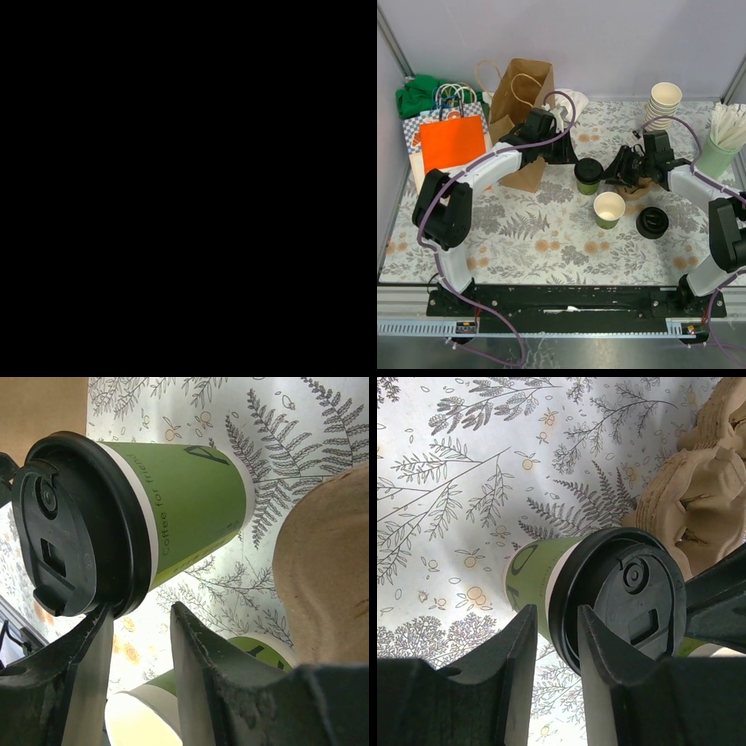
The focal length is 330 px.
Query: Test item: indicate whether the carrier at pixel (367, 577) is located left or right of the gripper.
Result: right
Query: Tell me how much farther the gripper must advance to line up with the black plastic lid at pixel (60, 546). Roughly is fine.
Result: 17 mm
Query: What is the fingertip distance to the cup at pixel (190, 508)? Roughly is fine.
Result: 49 mm
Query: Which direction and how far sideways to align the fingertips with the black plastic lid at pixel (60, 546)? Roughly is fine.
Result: left by 35 mm
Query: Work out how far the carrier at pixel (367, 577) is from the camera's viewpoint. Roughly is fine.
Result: 133 mm
